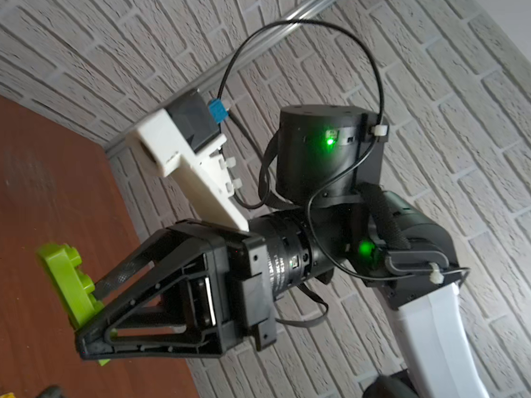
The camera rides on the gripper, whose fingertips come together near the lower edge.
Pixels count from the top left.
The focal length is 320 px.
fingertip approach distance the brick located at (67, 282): 2.8 inches
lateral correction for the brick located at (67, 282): Left
